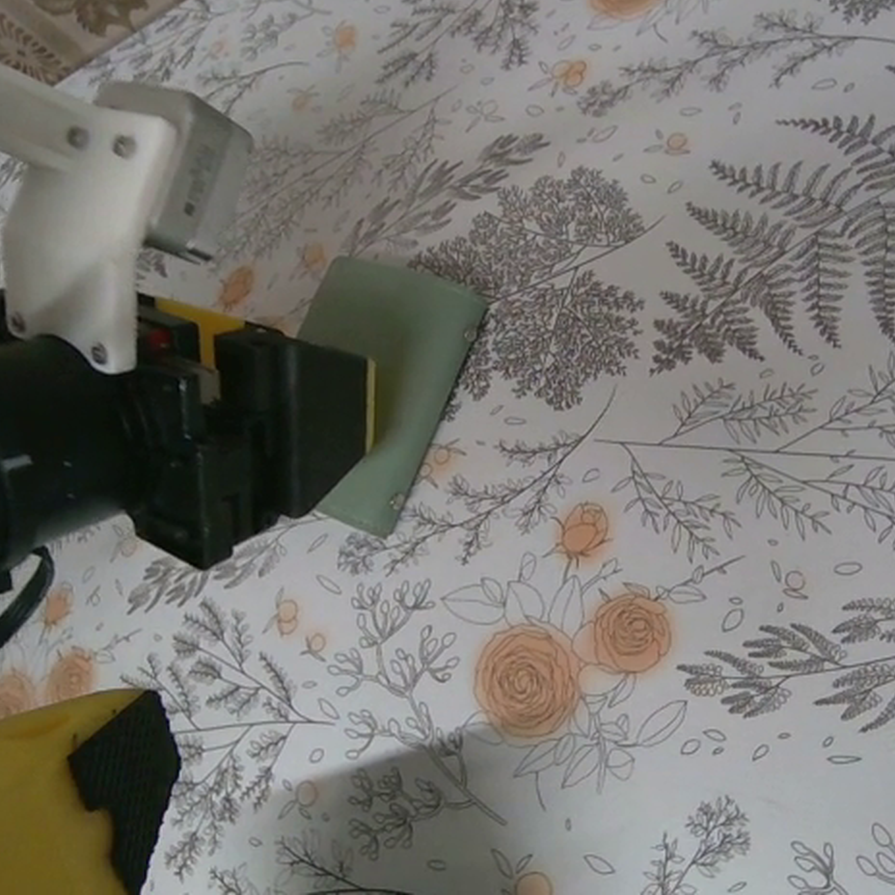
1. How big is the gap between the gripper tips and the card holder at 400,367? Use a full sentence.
From the fingertips, the distance to the card holder at 400,367 comes to 224 millimetres.
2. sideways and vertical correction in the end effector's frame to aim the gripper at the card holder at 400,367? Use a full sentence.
The sideways and vertical offset from the gripper's axis to the card holder at 400,367 is 52 millimetres left and 33 millimetres down.
